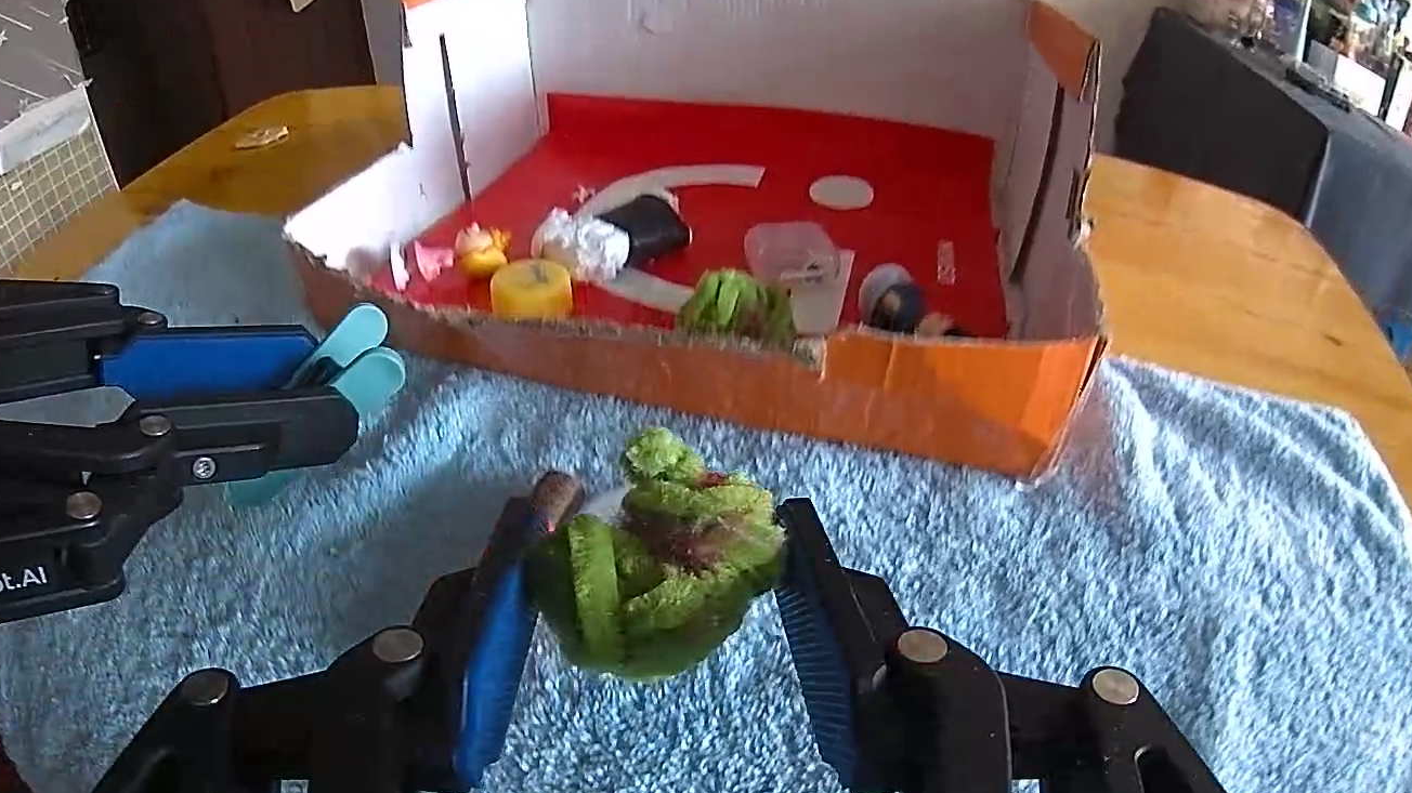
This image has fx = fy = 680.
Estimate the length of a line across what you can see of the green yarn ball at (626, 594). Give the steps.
True size: about 4.2 cm
Edges: (567, 659), (738, 476)
Size in pixels = sqrt((738 - 567)^2 + (659 - 476)^2) = 250 px
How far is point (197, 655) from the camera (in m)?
0.137
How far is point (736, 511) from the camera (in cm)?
10.8
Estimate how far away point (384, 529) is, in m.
0.170
